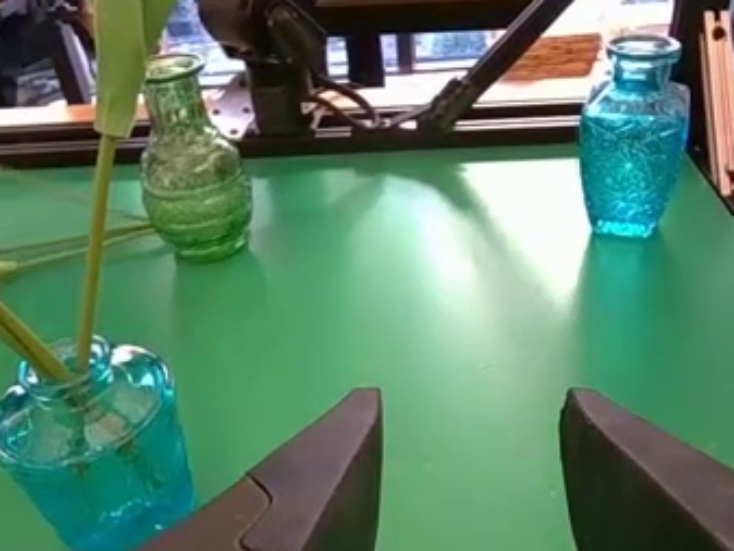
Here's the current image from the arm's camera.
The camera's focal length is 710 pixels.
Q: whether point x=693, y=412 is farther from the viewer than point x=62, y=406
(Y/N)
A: Y
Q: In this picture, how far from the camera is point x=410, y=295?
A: About 466 millimeters from the camera.
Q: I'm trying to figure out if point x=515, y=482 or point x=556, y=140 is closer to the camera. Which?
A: Point x=515, y=482 is nearer the lens.
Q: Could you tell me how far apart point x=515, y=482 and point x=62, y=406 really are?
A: 199 millimeters or so.
